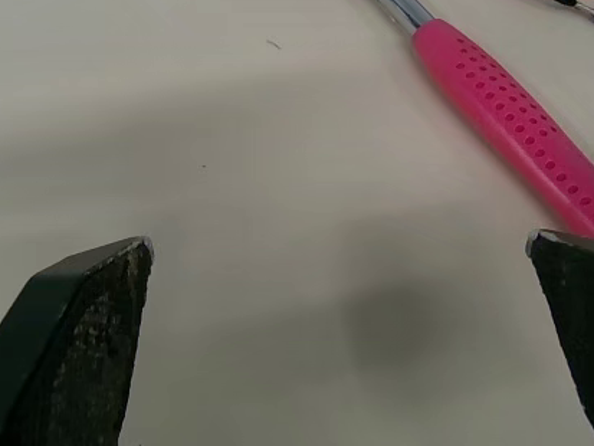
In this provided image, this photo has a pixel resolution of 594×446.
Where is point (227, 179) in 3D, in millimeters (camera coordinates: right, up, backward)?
(-17, 11, -142)

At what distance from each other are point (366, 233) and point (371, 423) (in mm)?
44

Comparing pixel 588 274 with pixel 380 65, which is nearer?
pixel 588 274

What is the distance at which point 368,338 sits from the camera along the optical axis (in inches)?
4.92

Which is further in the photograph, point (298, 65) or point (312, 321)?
point (298, 65)

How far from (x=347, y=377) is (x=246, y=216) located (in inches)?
1.73

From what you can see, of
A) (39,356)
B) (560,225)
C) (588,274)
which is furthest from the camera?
(560,225)

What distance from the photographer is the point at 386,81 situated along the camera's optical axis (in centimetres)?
16.6

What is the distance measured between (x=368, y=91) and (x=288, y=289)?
0.067m

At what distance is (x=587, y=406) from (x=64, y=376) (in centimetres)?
7.4

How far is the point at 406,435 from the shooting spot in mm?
115

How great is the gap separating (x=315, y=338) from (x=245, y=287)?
0.063 ft

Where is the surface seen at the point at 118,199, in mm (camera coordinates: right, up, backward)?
(-42, 6, -135)

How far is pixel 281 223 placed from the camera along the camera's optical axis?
0.138m

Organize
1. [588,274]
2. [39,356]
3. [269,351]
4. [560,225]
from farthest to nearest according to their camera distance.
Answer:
[560,225], [269,351], [588,274], [39,356]

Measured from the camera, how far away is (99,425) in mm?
77

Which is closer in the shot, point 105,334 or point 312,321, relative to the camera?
point 105,334

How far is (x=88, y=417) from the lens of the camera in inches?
2.88

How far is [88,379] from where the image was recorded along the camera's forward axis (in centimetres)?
7.3

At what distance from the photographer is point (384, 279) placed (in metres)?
0.132

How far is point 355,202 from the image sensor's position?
144mm

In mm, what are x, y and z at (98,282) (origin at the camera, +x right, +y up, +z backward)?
(-27, -8, -78)
